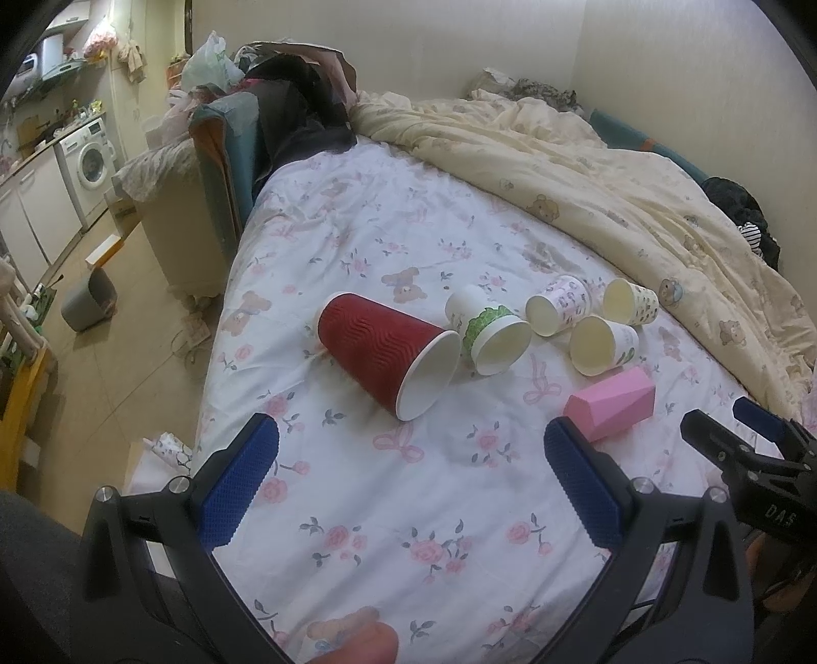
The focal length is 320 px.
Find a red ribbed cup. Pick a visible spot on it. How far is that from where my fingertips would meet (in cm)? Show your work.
Where the fingertips would meet: at (409, 410), depth: about 13.1 cm
Red ribbed cup: at (401, 358), depth: about 23.5 cm
Forward = object depth - fingertip depth = 23.5 - 13.1 = 10.4 cm
Right of the fingertips: about -0.6 cm
Down from the fingertips: about -1.2 cm
Distance = sqrt(forward^2 + right^2 + down^2) = sqrt(10.4^2 + (-0.6)^2 + (-1.2)^2) = 10.5 cm
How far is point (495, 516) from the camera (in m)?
0.224
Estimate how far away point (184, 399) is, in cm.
72.9
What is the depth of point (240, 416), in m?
0.238
